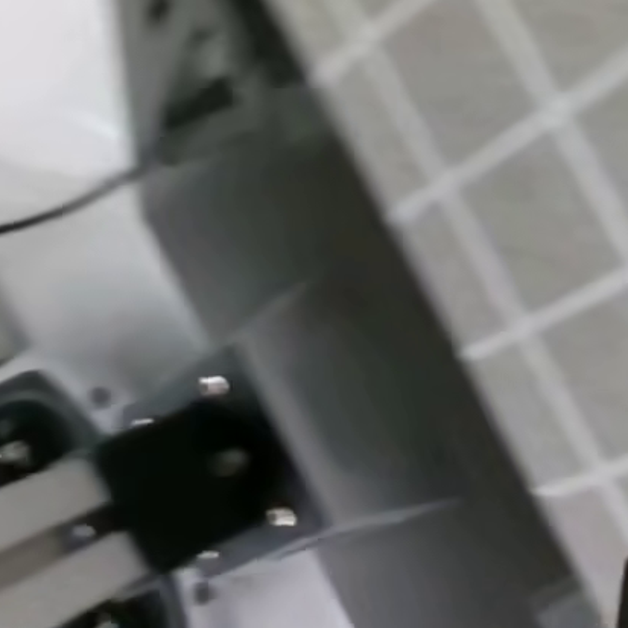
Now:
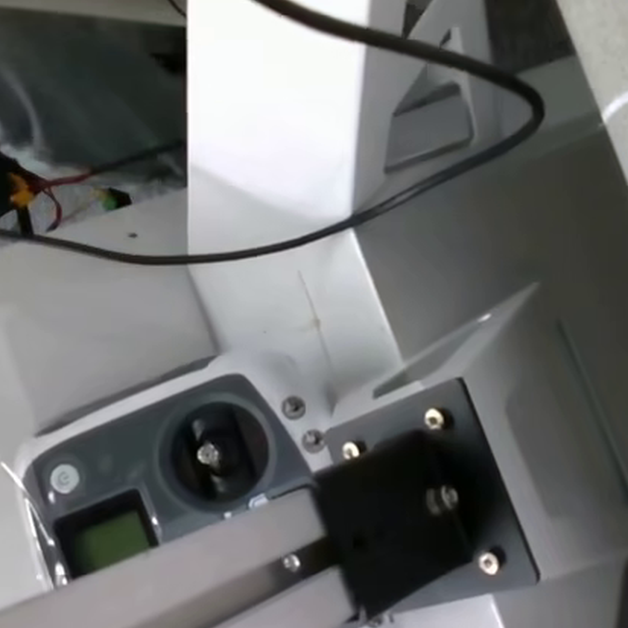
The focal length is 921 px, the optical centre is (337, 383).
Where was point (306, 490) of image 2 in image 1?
[83, 457]
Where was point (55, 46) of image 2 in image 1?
out of view
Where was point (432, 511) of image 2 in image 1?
[220, 472]
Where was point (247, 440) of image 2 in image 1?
[53, 437]
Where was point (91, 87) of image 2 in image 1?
out of view
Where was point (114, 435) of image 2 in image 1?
out of view
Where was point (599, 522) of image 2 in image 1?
[402, 477]
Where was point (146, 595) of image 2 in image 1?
out of view
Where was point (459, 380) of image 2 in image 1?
[237, 346]
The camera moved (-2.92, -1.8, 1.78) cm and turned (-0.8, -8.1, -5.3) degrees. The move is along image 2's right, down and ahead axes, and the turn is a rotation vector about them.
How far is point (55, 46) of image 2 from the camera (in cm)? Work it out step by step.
Same point in image 1: out of view, so can't triangulate
Depth by eye ~ 108.8 cm
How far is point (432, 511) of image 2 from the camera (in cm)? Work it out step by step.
Same point in image 1: (220, 472)
Lens distortion: small
Without the rotation = (220, 472) rotated by (0.8, 8.1, 5.3) degrees = (344, 453)
Parallax in x = 344 - 432 = -88 px
Pixels from centre = 344 - 337 = 7 px
Depth = (focal length * move right - pixels from centre * move ahead) / parallax = (921 * (-2.92) - 7 * 1.78) / (-88) = (-2689.32 - 12.46) / (-88) = -2701.78 / (-88) = 30.7 cm
